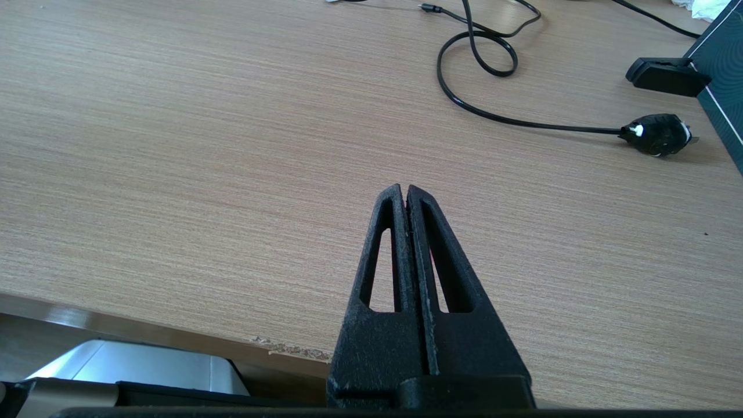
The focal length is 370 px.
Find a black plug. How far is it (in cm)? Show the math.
Pixel: (656, 132)
Endpoints: (653, 115), (662, 155)
Size in the image = √((662 − 653)² + (155 − 115)²) = 41 px
Real size ≈ 3.3 cm
Distance = focal length × real size / size in the image = 370 × 3.3 / 41 = 29.8 cm
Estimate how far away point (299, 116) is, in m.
0.287
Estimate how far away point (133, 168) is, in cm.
24.1
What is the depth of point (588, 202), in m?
0.261
